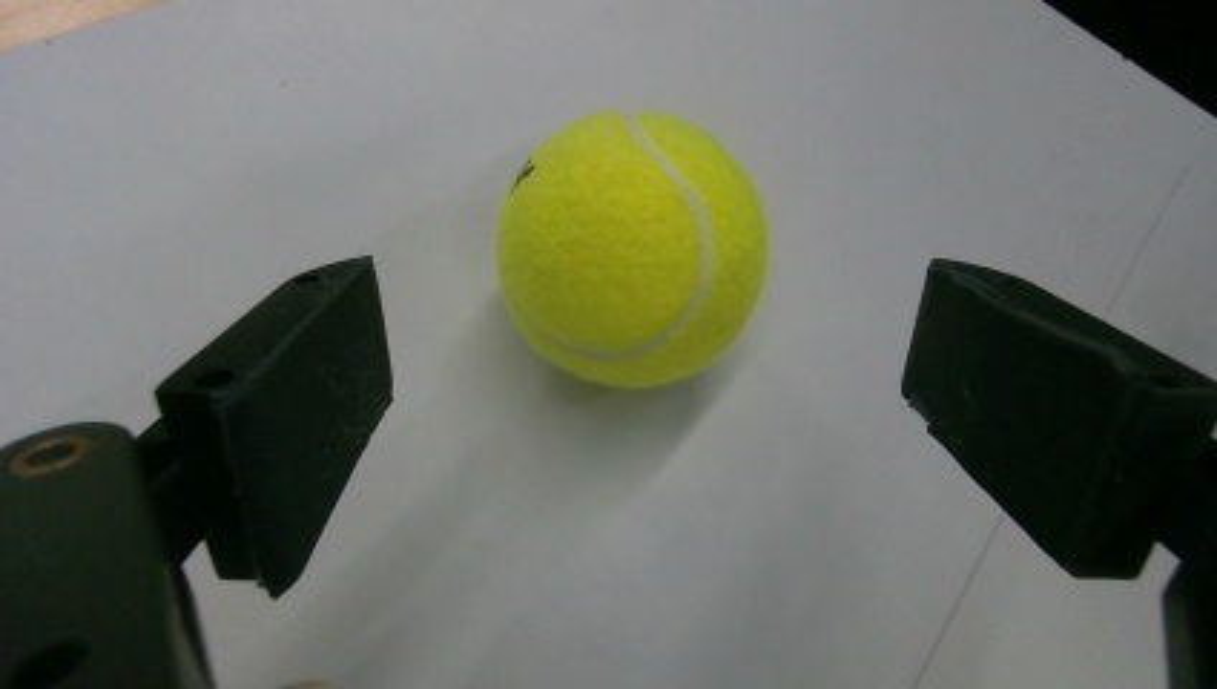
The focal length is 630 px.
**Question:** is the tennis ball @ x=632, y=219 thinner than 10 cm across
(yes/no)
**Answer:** yes

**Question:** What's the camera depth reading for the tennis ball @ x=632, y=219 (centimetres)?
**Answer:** about 12.5 cm

